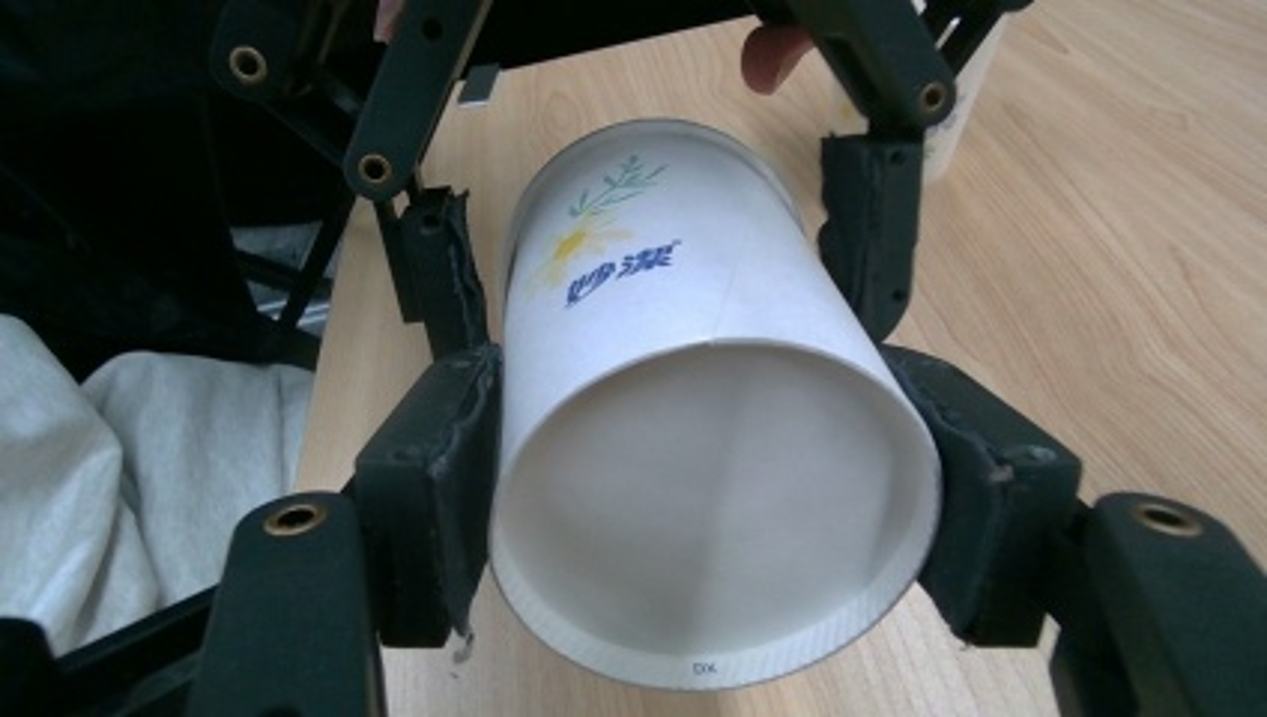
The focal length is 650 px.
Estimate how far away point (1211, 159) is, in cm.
28.1
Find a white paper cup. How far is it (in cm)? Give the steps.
Pixel: (718, 488)
Edges: (506, 393), (918, 420)
Apparent span = sqrt((918 - 506)**2 + (420 - 393)**2) = 413 px
Actual span ~ 4.7 cm
Depth = focal length * actual span / apparent span = 650 * 4.7 / 413 = 7.4 cm
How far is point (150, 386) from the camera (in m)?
0.272
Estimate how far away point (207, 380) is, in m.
0.290
